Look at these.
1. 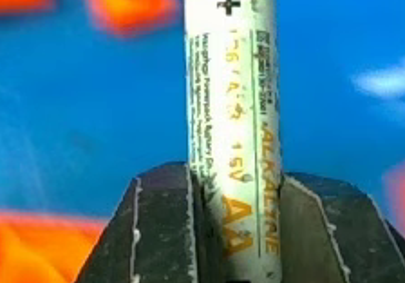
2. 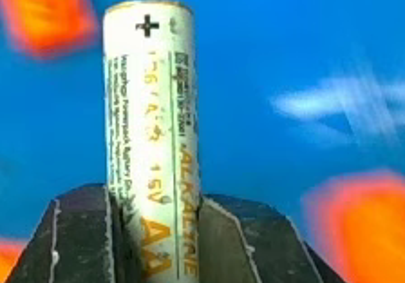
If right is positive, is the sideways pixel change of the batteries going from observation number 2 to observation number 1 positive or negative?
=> Positive.
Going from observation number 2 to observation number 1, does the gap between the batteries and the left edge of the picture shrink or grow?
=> Grow.
